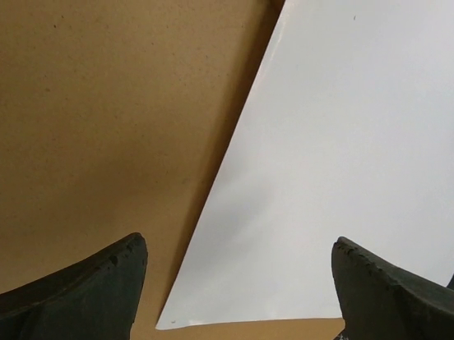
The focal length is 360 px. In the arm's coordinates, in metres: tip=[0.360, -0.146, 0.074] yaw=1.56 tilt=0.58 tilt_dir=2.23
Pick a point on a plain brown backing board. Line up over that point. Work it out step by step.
Plain brown backing board: pixel (74, 96)
Spot straight below the gripper: (194, 188)
Offset right in the picture ≈ -0.048 m
Offset up in the picture ≈ 0.054 m
Picture right, in the arm's axes = (cos(yaw), sin(yaw)) = (cos(1.56), sin(1.56)) = (0.011, 1.000)
Picture up, in the arm's axes = (-sin(yaw), cos(yaw)) = (-1.000, 0.011)
Move = offset right × picture right + offset up × picture up = -0.048 × (0.011, 1.000) + 0.054 × (-1.000, 0.011) = (-0.055, -0.047) m
Goal = tip + move = (0.360, -0.146) + (-0.055, -0.047) = (0.305, -0.193) m
Length of the move = √((-0.055)² + (-0.047)²) = 0.072 m
Lined up already (within 0.02 m)? 0.072 ≥ 0.02, so no
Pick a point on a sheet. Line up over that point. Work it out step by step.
Sheet: pixel (405, 86)
Spot straight below the gripper: (194, 188)
Offset right in the picture ≈ 0.149 m
Offset up in the picture ≈ 0.039 m
Picture right, in the arm's axes = (cos(yaw), sin(yaw)) = (cos(1.56), sin(1.56)) = (0.011, 1.000)
Picture up, in the arm's axes = (-sin(yaw), cos(yaw)) = (-1.000, 0.011)
Move = offset right × picture right + offset up × picture up = 0.149 × (0.011, 1.000) + 0.039 × (-1.000, 0.011) = (-0.037, 0.149) m
Goal = tip + move = (0.360, -0.146) + (-0.037, 0.149) = (0.323, 0.003) m
Length of the move = √((-0.037)² + 0.149²) = 0.154 m
Lined up already (within 0.02 m)? 0.154 ≥ 0.02, so no
